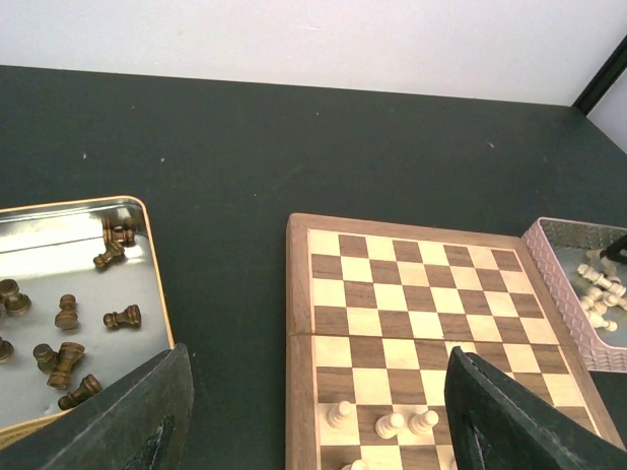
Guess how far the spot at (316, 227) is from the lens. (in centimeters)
42.5 centimeters
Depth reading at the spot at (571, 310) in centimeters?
40.4 centimeters
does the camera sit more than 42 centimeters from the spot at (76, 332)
No
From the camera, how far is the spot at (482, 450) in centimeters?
7.9 centimeters
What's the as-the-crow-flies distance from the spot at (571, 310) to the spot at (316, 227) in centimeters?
27.8 centimeters
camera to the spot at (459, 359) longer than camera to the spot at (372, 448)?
No
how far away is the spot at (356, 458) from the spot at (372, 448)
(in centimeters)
1.5 centimeters
